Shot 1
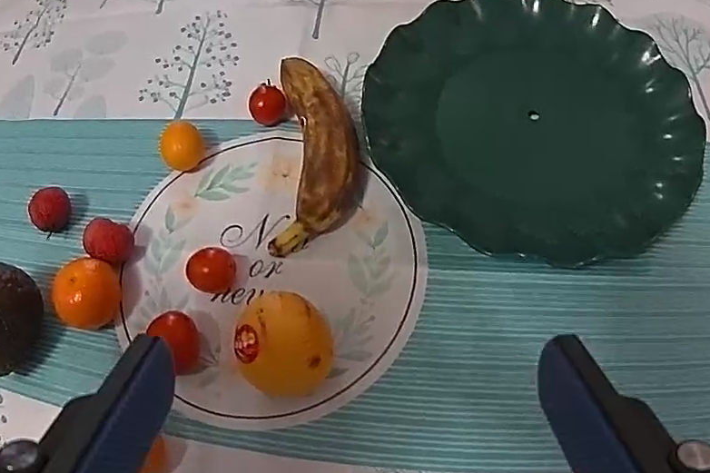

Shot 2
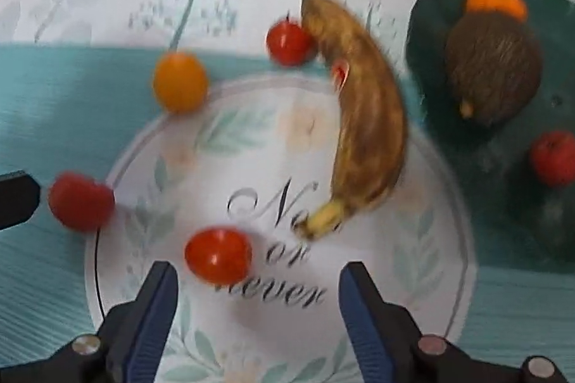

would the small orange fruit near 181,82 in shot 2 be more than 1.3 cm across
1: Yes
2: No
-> 1
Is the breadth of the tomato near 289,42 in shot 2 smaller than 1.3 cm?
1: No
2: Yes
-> 1
